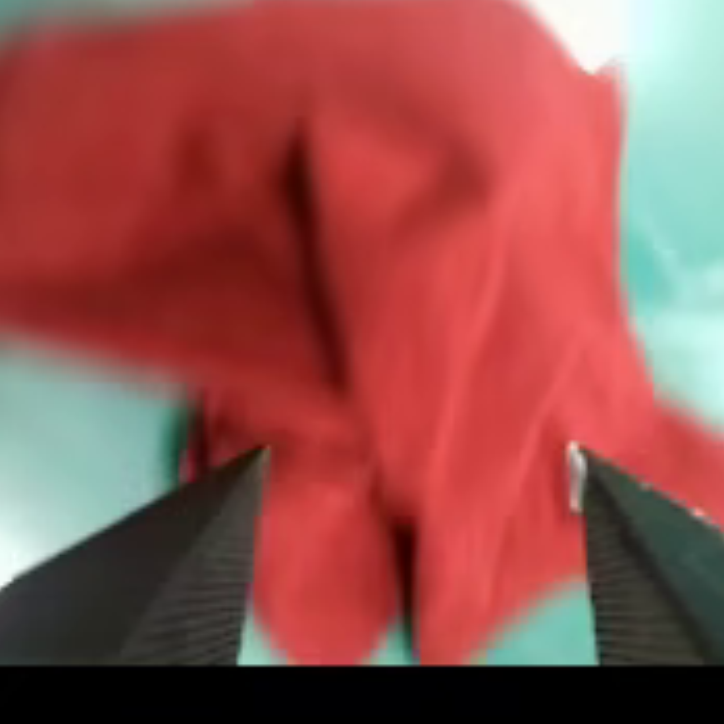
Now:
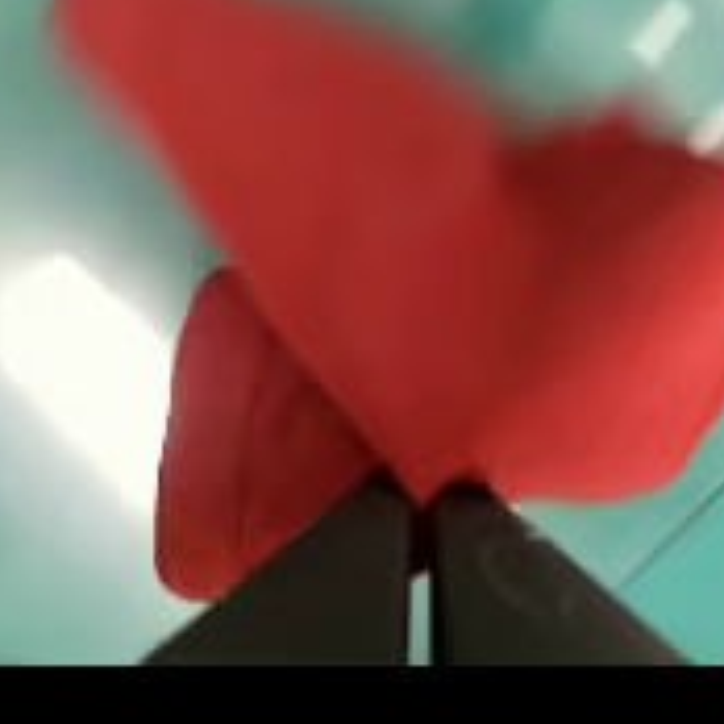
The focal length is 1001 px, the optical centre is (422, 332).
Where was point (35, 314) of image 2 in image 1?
out of view
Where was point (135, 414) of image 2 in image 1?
out of view
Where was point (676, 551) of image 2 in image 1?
out of view
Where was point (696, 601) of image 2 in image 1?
out of view
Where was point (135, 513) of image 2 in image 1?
out of view
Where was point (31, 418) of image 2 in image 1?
out of view
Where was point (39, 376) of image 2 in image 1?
out of view
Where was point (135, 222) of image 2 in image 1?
out of view
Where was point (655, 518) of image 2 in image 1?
out of view
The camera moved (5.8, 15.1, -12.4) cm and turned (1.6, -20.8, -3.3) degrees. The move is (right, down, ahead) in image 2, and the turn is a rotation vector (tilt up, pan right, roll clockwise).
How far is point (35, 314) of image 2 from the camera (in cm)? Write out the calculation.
In image 1: out of view, so can't triangulate
Estimated depth: about 46.1 cm
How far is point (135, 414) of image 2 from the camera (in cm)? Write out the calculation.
In image 1: out of view, so can't triangulate
Estimated depth: about 47.1 cm
